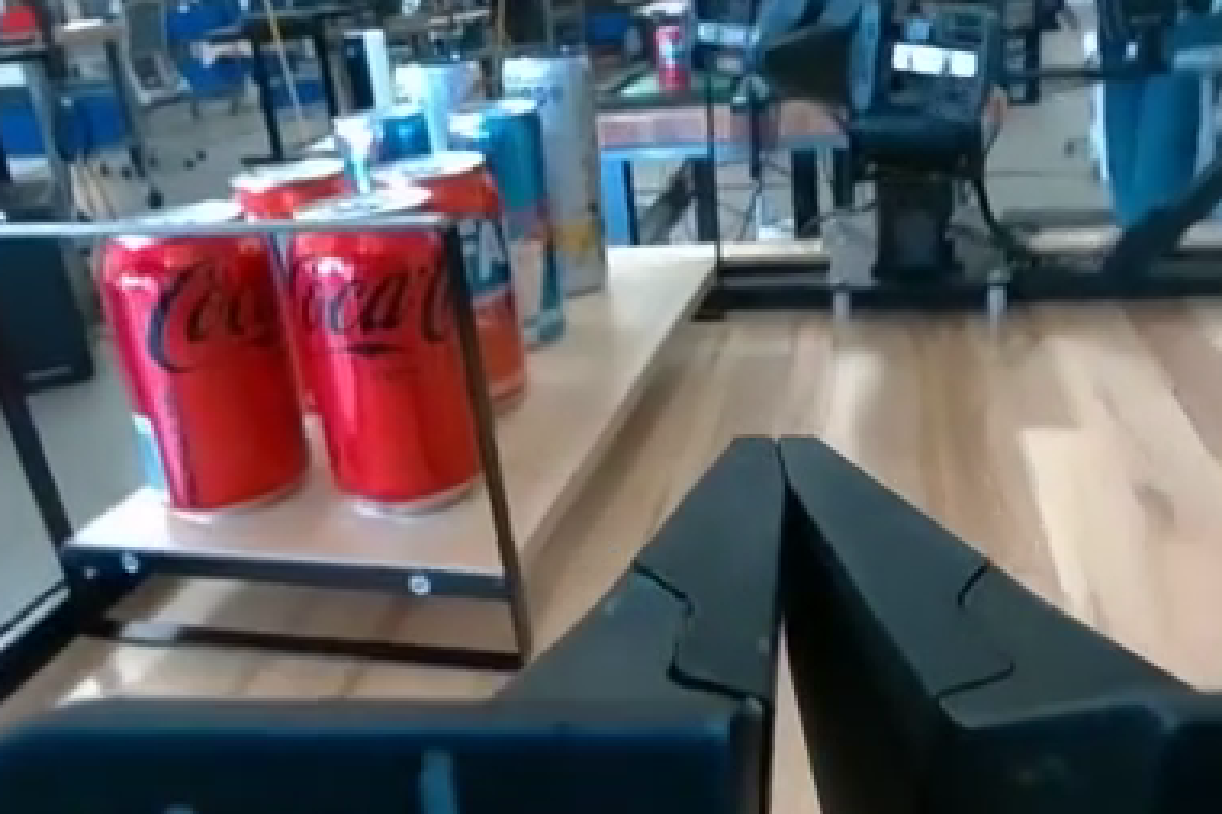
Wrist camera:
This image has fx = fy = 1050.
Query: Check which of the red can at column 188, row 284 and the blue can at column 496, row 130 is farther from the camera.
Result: The blue can
